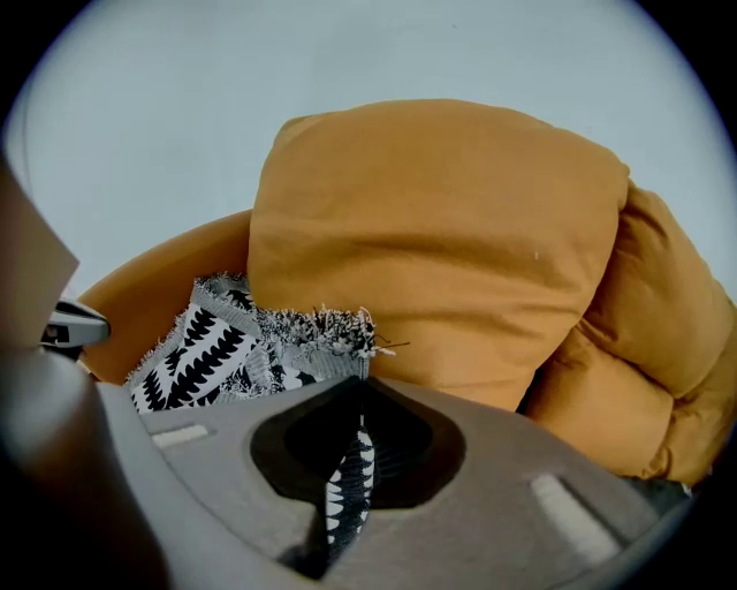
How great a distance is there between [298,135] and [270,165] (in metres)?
0.075

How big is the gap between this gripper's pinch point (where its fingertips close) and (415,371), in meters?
0.049

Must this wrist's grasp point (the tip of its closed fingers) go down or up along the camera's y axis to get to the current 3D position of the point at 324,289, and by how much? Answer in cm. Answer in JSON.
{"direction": "up", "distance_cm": 5.5}

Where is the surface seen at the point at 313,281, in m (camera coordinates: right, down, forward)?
(-0.051, -0.010, 0.171)

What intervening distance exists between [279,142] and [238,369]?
34.5cm

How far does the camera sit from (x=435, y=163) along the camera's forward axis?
0.104 m

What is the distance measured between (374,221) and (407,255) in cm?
3.7

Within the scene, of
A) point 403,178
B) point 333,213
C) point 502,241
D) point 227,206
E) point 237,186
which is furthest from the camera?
point 227,206

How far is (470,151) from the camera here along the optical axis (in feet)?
0.304

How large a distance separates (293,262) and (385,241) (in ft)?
0.361

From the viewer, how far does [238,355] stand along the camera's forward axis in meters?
0.227

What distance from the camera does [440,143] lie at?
101 mm

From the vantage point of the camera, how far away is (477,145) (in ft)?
0.295

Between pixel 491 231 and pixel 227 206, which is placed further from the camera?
pixel 227 206

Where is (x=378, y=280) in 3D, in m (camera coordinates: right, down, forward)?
(0.010, -0.009, 0.136)

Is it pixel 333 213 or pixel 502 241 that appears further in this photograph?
pixel 333 213

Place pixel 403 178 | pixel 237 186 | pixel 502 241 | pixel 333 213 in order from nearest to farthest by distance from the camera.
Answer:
pixel 502 241
pixel 403 178
pixel 333 213
pixel 237 186

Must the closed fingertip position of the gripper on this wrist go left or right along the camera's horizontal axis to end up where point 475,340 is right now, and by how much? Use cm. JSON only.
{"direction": "right", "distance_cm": 8.6}

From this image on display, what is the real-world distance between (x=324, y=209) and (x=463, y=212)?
11.8 centimetres

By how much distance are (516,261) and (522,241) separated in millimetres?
13

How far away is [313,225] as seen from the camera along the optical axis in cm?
16.1

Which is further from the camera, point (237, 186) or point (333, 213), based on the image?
point (237, 186)

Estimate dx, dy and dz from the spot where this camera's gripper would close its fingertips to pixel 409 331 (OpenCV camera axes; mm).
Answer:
(40, -23, 21)

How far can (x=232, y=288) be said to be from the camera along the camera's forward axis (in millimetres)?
314

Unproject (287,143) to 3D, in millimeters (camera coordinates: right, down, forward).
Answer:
(-107, -205, 186)

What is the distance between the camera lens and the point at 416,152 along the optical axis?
110 millimetres

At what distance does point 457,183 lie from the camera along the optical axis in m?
0.100
